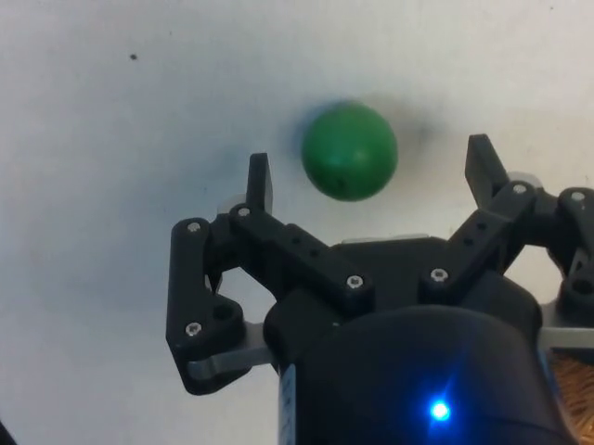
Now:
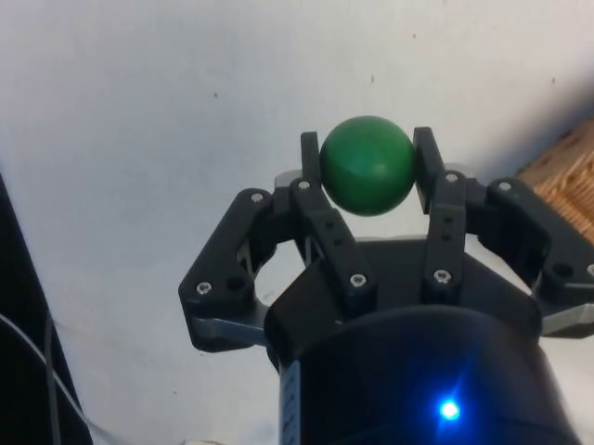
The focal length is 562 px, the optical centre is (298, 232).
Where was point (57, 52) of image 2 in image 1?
[20, 299]
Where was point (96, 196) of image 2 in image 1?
[81, 404]
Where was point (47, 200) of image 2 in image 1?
[31, 410]
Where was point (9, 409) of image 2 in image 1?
out of view
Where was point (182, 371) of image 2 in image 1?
out of view
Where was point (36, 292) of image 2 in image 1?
out of view
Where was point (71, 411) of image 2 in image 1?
out of view
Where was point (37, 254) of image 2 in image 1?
out of view
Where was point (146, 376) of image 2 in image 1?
out of view
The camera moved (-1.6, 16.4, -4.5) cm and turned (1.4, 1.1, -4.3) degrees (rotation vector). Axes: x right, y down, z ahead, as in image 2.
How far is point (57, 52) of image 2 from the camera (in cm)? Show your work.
In image 1: (20, 299)
Lens distortion: small
Corrected for the turn = (20, 299) rotated by (-1.4, -1.1, 4.3) degrees = (1, 292)
Parallax in y = 292 - 52 = 240 px
Pixels from centre = 292 - 232 = 60 px
Depth = (focal length * move down - pixels from centre * move ahead) / parallax = (562 * 16.4 - 60 * (-4.5)) / 240 = (9216.8 - (-270)) / 240 = 9486.8 / 240 = 39.5 cm
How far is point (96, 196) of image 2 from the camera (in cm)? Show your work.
In image 1: (81, 404)
Lens distortion: small
Corrected for the turn = (81, 404) rotated by (-1.4, -1.1, 4.3) degrees = (54, 403)
Parallax in y = 403 - 196 = 207 px
Pixels from centre = 403 - 232 = 171 px
Depth = (focal length * move down - pixels from centre * move ahead) / parallax = (562 * 16.4 - 171 * (-4.5)) / 207 = (9216.8 - (-769.5)) / 207 = 9986.3 / 207 = 48.2 cm
